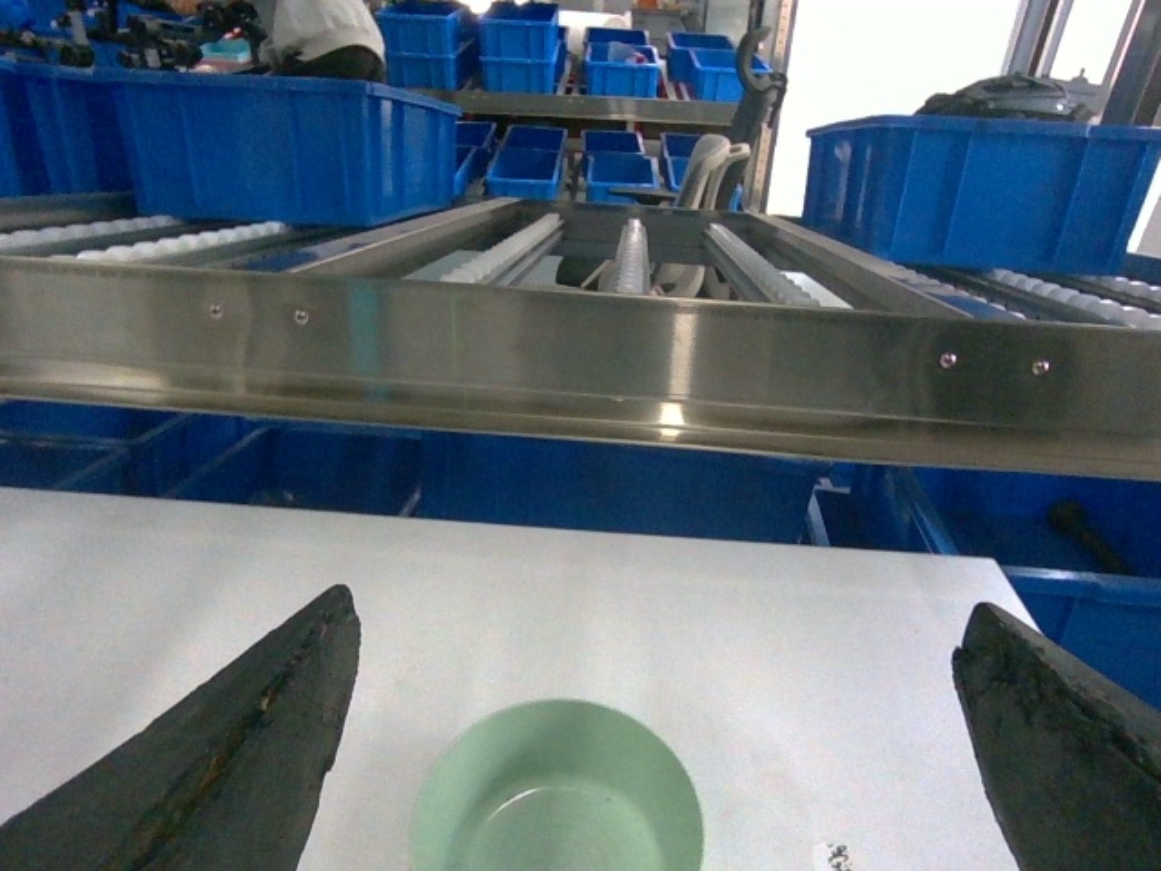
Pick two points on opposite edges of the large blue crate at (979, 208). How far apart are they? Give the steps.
Physical size ≈ 16.5 cm
Opposite edges: (976, 266), (986, 121)
Apparent size = √((986 - 976)² + (266 - 121)²) = 145 px
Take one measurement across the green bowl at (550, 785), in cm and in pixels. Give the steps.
Physical size ≈ 11.9 cm
Opposite edges: (425, 785), (692, 785)
Apparent size = 692 - 425 = 267 px
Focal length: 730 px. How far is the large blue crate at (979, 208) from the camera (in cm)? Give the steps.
Depth = focal length · physical size / apparent size = 730 · 16.5 / 145 = 83.1 cm
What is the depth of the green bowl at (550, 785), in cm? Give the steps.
Depth = focal length · physical size / apparent size = 730 · 11.9 / 267 = 32.5 cm
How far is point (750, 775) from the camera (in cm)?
36.7
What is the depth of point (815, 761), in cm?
37.6
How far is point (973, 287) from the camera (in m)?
0.888
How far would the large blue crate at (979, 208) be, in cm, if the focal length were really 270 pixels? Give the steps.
Depth = focal length · physical size / apparent size = 270 · 16.5 / 145 = 30.7 cm
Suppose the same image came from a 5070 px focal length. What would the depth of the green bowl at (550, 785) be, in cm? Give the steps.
Depth = focal length · physical size / apparent size = 5070 · 11.9 / 267 = 226.0 cm
